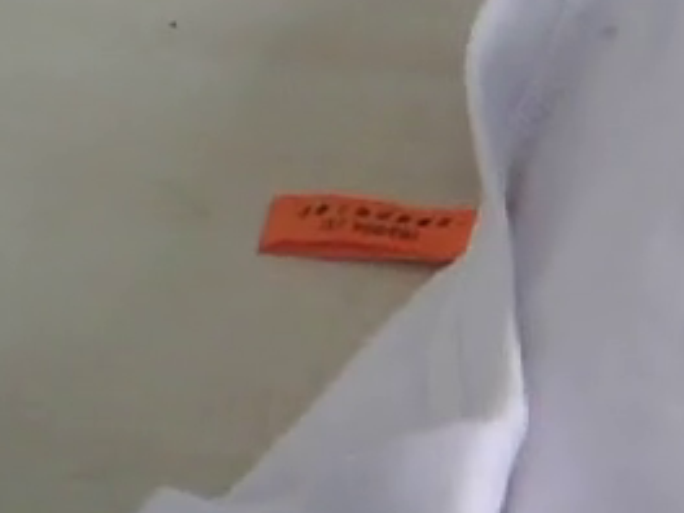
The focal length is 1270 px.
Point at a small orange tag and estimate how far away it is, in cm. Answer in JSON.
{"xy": [309, 224], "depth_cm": 28.1}
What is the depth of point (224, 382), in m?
0.267
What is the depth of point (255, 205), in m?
0.290
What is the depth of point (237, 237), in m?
0.286
